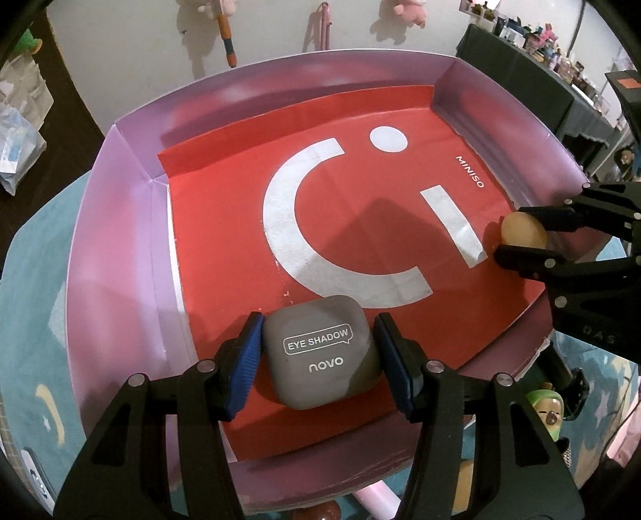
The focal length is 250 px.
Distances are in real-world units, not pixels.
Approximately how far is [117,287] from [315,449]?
12.8 centimetres

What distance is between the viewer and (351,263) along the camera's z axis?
141mm

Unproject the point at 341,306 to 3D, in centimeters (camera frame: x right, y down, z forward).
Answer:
(1.0, 2.3, 11.0)

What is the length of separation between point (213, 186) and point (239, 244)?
0.054m

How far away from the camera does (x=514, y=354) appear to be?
113 millimetres

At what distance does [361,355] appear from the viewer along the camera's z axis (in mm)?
98

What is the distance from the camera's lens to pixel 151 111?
0.398 feet

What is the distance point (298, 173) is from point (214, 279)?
9.2cm

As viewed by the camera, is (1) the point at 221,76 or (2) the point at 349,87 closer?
(1) the point at 221,76

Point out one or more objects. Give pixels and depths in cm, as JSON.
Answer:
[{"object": "grey eye shadow case", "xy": [321, 352], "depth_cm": 9.8}, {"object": "pink-walled box", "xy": [120, 224], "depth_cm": 10.8}]

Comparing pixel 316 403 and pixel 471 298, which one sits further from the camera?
pixel 471 298

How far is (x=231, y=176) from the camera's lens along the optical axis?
0.167 metres

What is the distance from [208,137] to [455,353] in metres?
0.215

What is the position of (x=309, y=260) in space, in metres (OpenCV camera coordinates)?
(-0.005, 0.003, 0.142)

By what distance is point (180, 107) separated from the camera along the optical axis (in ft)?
0.432

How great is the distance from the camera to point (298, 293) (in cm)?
13.3

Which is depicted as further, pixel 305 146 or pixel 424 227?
pixel 305 146

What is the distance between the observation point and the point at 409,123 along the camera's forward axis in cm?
19.2
